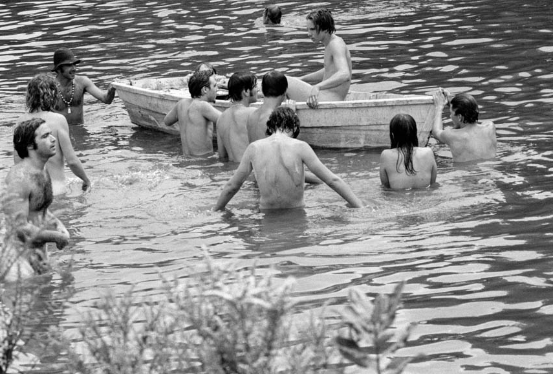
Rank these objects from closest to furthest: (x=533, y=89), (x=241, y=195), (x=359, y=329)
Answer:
(x=359, y=329), (x=241, y=195), (x=533, y=89)

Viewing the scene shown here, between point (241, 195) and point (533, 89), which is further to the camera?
point (533, 89)

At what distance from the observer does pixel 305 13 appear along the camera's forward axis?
19452 mm

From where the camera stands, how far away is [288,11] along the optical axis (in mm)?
19728

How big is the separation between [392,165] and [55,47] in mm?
10400

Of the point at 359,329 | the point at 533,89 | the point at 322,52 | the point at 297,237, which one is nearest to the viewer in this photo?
the point at 359,329

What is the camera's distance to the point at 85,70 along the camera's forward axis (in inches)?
660

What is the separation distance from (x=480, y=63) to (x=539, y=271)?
26.4 ft

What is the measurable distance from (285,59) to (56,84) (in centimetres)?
617

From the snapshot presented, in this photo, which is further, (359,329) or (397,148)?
(397,148)

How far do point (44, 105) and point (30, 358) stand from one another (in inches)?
186

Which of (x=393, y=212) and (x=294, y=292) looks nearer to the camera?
(x=294, y=292)

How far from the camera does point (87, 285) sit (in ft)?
26.3

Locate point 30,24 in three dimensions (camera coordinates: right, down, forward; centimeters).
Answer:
(-545, -360, 2053)

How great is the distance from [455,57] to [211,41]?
486 cm

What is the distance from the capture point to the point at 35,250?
16.8ft

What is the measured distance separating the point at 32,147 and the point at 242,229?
227cm

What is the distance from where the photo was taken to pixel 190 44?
1772cm

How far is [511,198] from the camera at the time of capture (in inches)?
374

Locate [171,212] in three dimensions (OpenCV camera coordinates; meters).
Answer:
(-1.13, 0.28, 10.05)

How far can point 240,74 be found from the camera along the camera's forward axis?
38.1 feet

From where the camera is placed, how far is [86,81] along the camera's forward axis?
13.7 m

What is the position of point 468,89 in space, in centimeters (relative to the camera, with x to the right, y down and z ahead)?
(284, -144, 1384)
